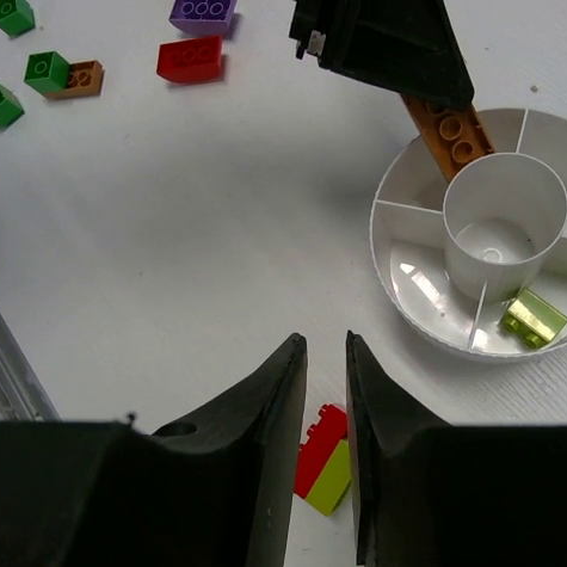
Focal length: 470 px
**Question:** With y measured upward from the image's bottom edge, is the y of the yellow-green lego at 531,319 less than the y of the red lego at 190,60? Return JSON.
**Answer:** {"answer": "yes"}

**Question:** If someone said the red lego at 190,60 is farther from the camera than the yellow-green lego at 531,319, would they be wrong or right? Return JSON.
**Answer:** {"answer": "right"}

**Question:** Suppose the gripper picks items starting from the bottom of the frame and working up. Which of the red lego at 190,60 or the yellow-green lego at 531,319 does it pick first? Return JSON.
**Answer:** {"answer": "the yellow-green lego"}

**Question:** If this photo were printed and then turned round through a full circle, which side would the yellow-green lego at 531,319 be on, left or right? Return JSON.
**Answer:** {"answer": "right"}

**Question:** Were both items moved onto the same ray from the camera without changing their distances, which would be the occluded one, the yellow-green lego at 531,319 or the red lego at 190,60? Return JSON.
**Answer:** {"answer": "the red lego"}

**Question:** Say the yellow-green lego at 531,319 is blown leftward. Does it drift toward the edge or the middle of the image? Return JSON.
**Answer:** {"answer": "the middle"}

